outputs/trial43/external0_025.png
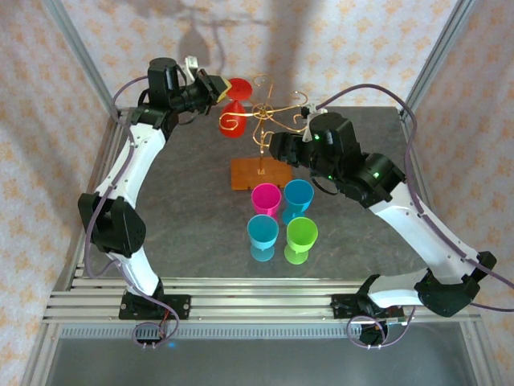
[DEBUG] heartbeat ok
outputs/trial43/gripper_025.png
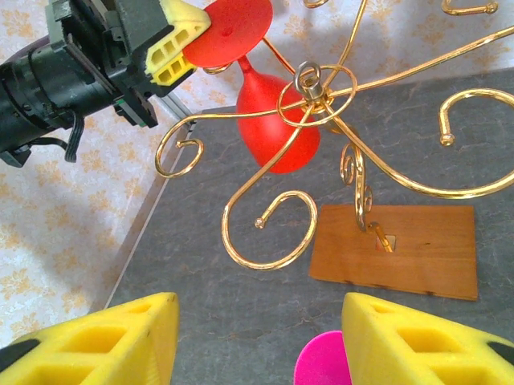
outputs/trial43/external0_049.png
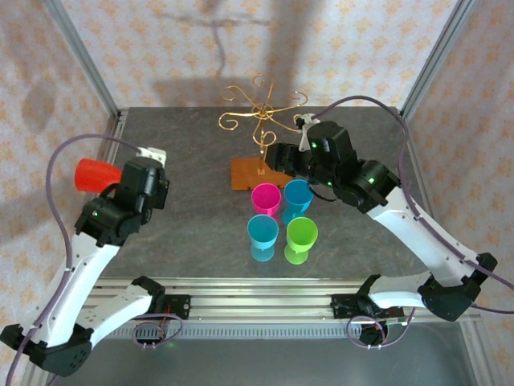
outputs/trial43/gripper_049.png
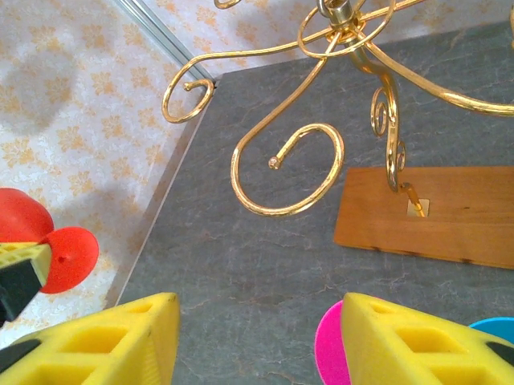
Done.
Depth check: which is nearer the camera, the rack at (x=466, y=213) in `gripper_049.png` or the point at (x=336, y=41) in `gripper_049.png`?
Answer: point at (x=336, y=41) in `gripper_049.png`
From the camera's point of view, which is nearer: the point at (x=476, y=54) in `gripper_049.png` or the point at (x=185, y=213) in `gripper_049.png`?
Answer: point at (x=476, y=54) in `gripper_049.png`
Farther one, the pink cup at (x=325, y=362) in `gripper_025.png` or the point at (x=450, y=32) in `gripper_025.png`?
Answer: point at (x=450, y=32) in `gripper_025.png`
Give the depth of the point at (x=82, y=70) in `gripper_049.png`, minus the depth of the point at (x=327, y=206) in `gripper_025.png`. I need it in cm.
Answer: 13
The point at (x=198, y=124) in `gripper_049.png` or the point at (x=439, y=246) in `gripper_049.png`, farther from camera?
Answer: point at (x=198, y=124) in `gripper_049.png`
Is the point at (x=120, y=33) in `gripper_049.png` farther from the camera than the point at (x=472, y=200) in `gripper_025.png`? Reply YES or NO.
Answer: YES
